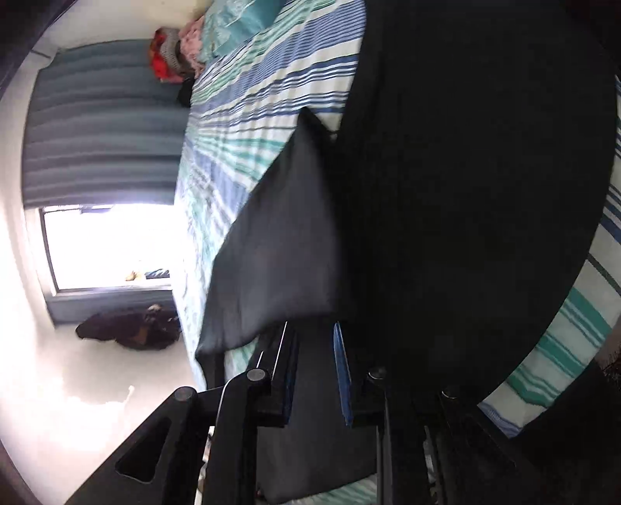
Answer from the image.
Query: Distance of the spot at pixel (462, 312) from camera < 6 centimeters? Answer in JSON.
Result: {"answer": false}
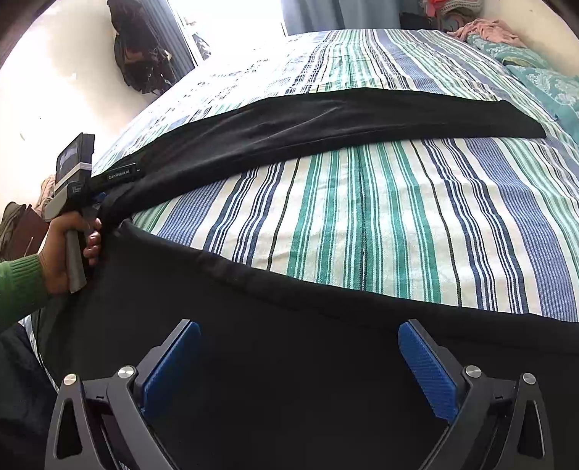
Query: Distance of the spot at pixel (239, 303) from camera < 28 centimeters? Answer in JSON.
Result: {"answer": true}
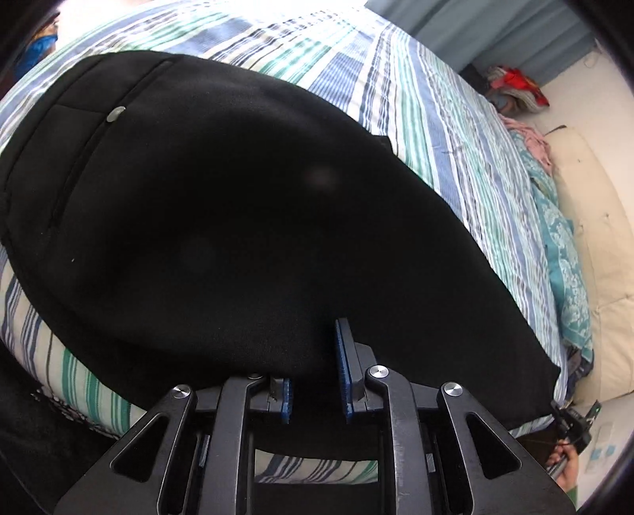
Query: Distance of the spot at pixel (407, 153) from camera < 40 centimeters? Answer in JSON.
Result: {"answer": true}
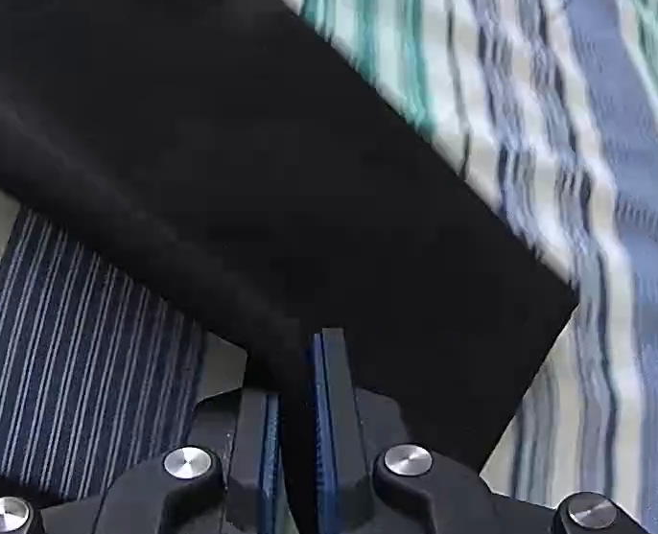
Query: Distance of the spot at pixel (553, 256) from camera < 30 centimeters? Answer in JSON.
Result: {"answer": true}
